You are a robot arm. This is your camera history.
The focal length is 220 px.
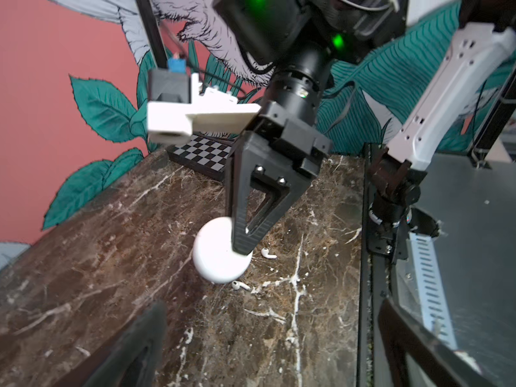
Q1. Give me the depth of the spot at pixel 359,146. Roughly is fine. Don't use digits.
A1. seventy-one centimetres

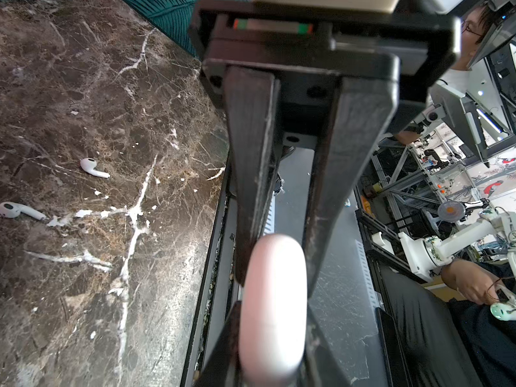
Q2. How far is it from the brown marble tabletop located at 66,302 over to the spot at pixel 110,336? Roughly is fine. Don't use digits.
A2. five centimetres

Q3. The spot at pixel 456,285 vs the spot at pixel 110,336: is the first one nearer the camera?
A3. no

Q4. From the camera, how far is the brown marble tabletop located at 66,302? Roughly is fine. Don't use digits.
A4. twenty-two centimetres

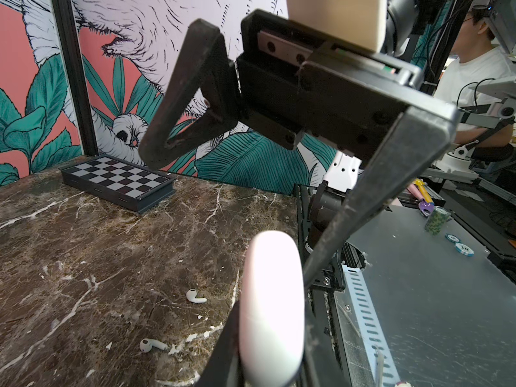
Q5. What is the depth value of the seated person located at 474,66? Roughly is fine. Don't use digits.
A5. sixty-two centimetres

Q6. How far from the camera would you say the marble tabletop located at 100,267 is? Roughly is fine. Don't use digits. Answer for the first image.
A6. forty-seven centimetres

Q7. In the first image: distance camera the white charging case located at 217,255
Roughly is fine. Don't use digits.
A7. seventeen centimetres

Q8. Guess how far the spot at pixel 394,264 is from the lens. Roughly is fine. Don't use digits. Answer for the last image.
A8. forty-eight centimetres

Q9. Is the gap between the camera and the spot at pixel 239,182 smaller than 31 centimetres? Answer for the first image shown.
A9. yes

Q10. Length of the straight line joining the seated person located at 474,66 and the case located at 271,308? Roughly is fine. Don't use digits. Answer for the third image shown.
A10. ninety-five centimetres

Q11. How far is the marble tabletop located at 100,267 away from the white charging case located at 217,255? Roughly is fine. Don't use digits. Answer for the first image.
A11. forty-three centimetres

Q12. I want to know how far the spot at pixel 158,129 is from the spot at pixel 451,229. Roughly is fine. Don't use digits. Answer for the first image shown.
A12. fifty-six centimetres

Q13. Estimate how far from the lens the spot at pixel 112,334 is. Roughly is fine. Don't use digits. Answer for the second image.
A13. twenty-three centimetres

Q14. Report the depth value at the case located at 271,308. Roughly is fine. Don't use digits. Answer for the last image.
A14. six centimetres

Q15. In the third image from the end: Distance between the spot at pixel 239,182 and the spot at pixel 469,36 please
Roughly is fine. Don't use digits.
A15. thirty-eight centimetres

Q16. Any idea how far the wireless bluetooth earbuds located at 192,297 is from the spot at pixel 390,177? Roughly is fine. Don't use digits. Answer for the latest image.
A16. thirty-five centimetres

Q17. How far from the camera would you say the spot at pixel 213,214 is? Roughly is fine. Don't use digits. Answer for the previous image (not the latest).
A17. thirty-seven centimetres

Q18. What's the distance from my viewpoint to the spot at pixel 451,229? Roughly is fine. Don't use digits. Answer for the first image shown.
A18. forty-three centimetres

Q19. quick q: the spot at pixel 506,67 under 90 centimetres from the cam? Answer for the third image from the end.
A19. yes

